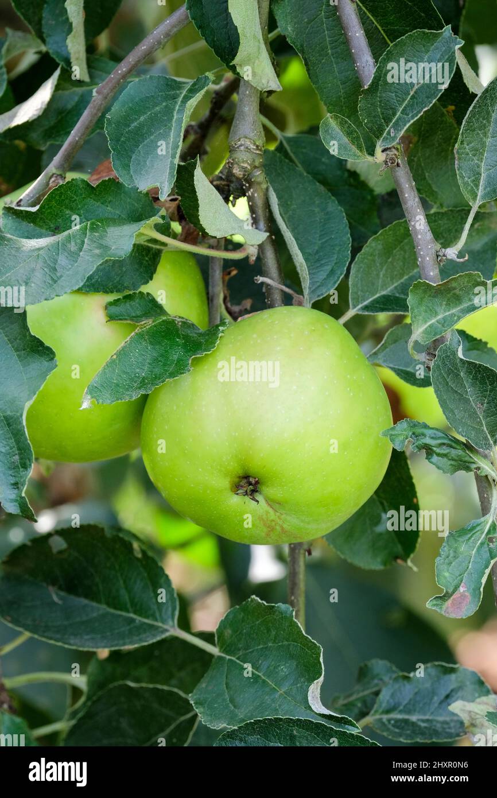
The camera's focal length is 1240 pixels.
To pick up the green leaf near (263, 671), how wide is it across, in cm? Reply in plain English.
Probably around 4.5 cm.
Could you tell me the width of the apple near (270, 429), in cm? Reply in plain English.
Around 8.0 cm across.
